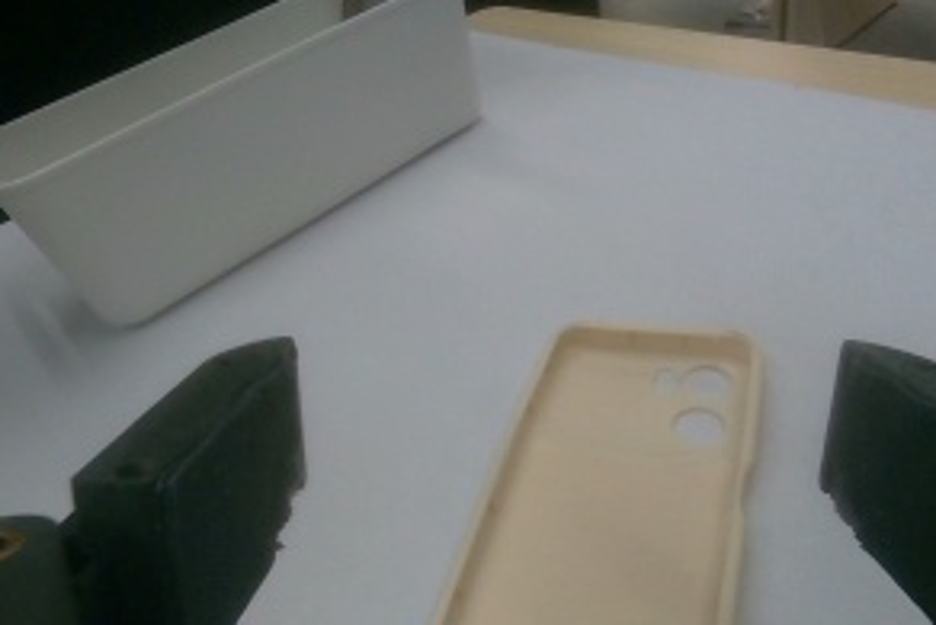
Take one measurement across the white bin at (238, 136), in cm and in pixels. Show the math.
Physical size ≈ 25.9 cm
Opposite edges: (36, 242), (467, 21)
Size in pixels = √((467 - 36)² + (242 - 21)²) = 484 px
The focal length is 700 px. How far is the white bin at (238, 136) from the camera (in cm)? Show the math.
Depth = focal length · physical size / size in pixels = 700 · 25.9 / 484 = 37.5 cm
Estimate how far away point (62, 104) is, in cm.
37.6
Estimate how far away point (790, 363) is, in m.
0.26
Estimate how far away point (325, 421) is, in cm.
28.6
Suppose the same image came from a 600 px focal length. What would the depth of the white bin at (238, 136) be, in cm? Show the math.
Depth = focal length · physical size / size in pixels = 600 · 25.9 / 484 = 32.1 cm
